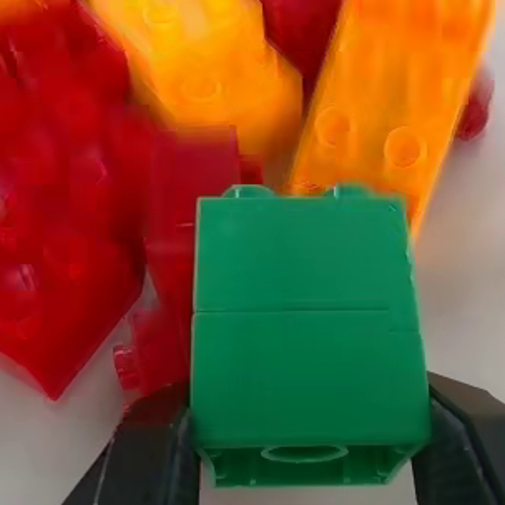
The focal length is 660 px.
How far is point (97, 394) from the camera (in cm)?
14.3
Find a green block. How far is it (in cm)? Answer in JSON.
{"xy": [309, 394], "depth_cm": 8.3}
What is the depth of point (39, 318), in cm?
13.2
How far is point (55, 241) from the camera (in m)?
0.138
